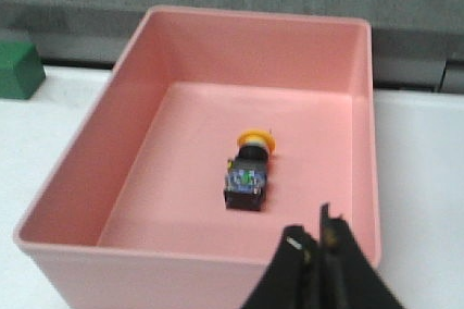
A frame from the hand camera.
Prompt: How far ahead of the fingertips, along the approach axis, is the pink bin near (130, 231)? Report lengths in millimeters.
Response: 314 mm

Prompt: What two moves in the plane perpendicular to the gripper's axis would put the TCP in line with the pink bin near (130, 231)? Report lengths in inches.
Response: left 6.4 in, down 7.5 in

